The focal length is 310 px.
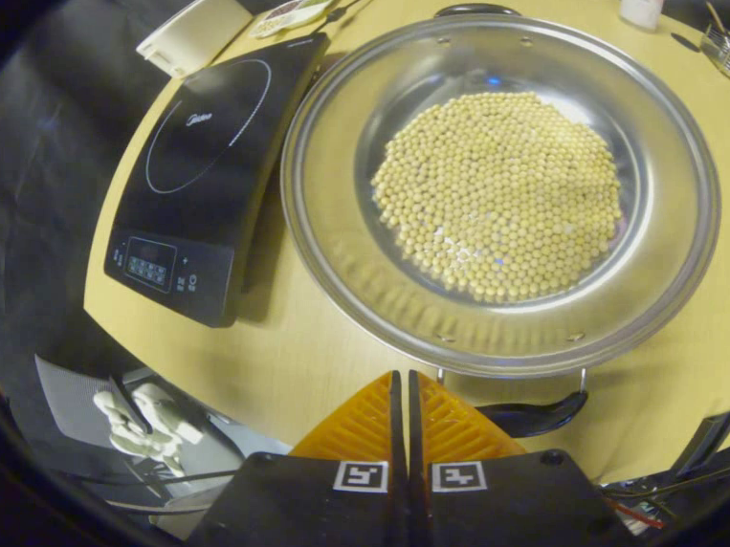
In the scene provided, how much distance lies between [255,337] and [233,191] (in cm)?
14.1

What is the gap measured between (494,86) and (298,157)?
0.572ft

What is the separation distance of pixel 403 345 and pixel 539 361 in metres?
0.069

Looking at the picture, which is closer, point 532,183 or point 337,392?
point 532,183

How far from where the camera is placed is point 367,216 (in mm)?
214

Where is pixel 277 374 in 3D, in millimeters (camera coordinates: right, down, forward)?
(-76, 98, 244)

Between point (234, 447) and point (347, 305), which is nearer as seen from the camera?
point (347, 305)

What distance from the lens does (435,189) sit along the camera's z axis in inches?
8.24

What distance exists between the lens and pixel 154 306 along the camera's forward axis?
1.034ft

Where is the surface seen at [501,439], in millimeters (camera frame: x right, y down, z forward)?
(43, 65, 82)

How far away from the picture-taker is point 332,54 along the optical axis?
0.295m

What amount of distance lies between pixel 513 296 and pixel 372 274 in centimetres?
9.1

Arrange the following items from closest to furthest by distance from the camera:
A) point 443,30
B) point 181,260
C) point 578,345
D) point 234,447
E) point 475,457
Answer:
point 475,457
point 578,345
point 443,30
point 181,260
point 234,447

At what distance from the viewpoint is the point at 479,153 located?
20.1 cm

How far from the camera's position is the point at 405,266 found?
205 mm

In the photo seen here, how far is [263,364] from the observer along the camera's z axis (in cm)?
25.0

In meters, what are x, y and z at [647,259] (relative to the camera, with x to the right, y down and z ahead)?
(0.172, -0.006, 0.129)

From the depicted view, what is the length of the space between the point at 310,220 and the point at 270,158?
99 mm

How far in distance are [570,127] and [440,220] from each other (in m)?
0.141

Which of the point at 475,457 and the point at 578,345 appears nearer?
the point at 475,457

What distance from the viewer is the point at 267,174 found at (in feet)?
0.747

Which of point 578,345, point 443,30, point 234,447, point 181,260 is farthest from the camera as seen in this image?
point 234,447

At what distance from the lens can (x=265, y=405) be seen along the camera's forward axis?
24.5 centimetres
